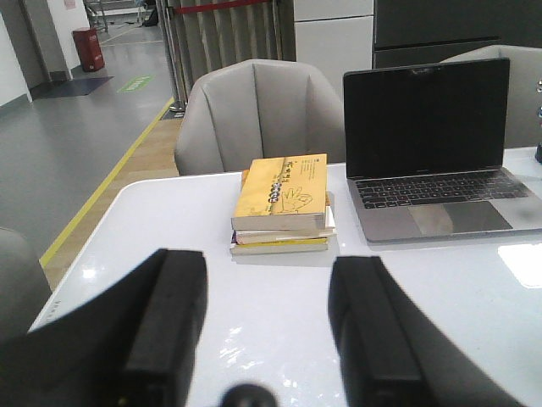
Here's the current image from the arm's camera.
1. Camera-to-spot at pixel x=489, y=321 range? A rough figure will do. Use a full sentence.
From the viewpoint of this photo, the spot at pixel x=489, y=321 is 50cm away.
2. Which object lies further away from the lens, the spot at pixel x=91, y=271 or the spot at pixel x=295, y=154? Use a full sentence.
Between the spot at pixel x=91, y=271 and the spot at pixel x=295, y=154, the one lying at greater depth is the spot at pixel x=295, y=154.
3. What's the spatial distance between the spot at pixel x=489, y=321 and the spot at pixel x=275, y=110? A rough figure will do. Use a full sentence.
The distance of the spot at pixel x=489, y=321 from the spot at pixel x=275, y=110 is about 79cm.
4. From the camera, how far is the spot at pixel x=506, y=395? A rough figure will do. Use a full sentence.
The spot at pixel x=506, y=395 has a depth from the camera of 7cm.
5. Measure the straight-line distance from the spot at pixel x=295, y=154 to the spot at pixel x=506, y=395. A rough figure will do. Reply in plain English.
Straight-line distance, the spot at pixel x=295, y=154 to the spot at pixel x=506, y=395: 112cm.
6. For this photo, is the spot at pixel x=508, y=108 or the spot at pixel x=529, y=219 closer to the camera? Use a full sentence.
Depth-wise, of the spot at pixel x=508, y=108 and the spot at pixel x=529, y=219, the nearer is the spot at pixel x=529, y=219.
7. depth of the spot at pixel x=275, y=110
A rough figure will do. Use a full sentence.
Along the camera's viewing axis, the spot at pixel x=275, y=110 is 115cm out.
